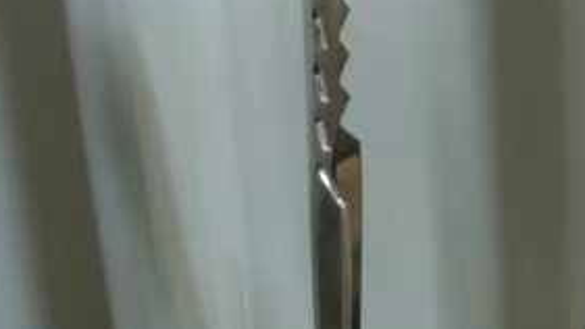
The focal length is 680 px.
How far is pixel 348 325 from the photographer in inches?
5.86

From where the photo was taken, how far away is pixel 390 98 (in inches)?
5.58

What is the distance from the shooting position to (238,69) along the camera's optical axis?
0.14 m

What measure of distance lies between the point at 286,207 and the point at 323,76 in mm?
29

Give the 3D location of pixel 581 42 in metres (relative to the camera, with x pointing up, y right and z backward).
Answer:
(0.025, 0.060, -0.137)

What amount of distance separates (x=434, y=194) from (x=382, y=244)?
0.051ft

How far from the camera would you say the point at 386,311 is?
0.15m

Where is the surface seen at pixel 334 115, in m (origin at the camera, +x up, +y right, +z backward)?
(0.010, 0.009, -0.143)

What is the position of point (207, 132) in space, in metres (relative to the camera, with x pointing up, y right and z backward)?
(0.007, -0.017, -0.140)

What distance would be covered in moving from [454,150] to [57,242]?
85 millimetres

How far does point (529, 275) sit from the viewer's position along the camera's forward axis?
0.481 feet

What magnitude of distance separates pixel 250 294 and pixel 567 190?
0.07m

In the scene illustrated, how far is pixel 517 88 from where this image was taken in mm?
138

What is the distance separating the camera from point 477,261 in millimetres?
147

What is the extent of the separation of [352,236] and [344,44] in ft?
0.13

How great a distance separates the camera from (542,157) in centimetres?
13.8

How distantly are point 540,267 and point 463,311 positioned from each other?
0.02 meters

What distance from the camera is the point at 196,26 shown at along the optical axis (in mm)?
137
